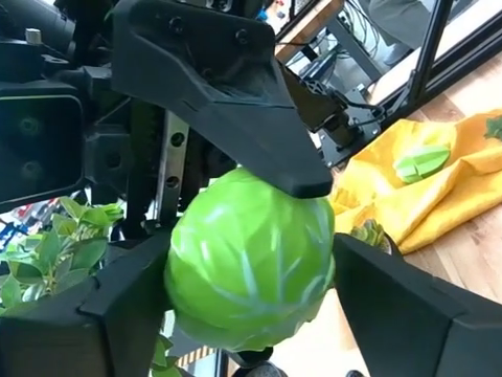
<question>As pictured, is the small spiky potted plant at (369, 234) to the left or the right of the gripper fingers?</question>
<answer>Right.</answer>
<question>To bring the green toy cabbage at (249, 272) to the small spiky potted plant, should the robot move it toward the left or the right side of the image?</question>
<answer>Right.</answer>
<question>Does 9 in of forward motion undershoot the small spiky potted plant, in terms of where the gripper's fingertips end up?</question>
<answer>Yes.</answer>
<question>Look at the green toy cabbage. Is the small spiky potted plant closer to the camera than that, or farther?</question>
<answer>Farther.</answer>
